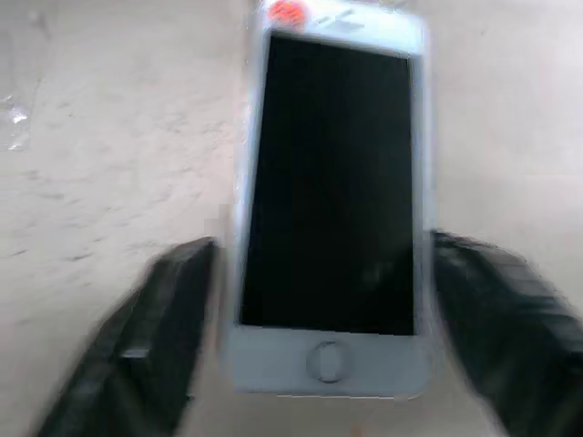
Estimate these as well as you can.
farther from camera: the surface at column 489, row 90 or the surface at column 524, row 298?
From the camera's viewpoint, the farther of the surface at column 489, row 90 and the surface at column 524, row 298 is the surface at column 489, row 90.
How do the surface at column 110, row 107 and the surface at column 452, row 285 compare, which is closer to the camera?
Between the surface at column 110, row 107 and the surface at column 452, row 285, the one closer to the camera is the surface at column 452, row 285.
What is the depth separation between the surface at column 175, row 407 and the surface at column 299, row 66, the farther of the two (millimetres)?
The surface at column 299, row 66 is farther from the camera than the surface at column 175, row 407 by 36 mm.
Taking depth into account, what's the distance between the surface at column 524, row 298 and the surface at column 175, row 407 (millimetres)?
The Euclidean distance from the surface at column 524, row 298 to the surface at column 175, row 407 measures 69 mm.
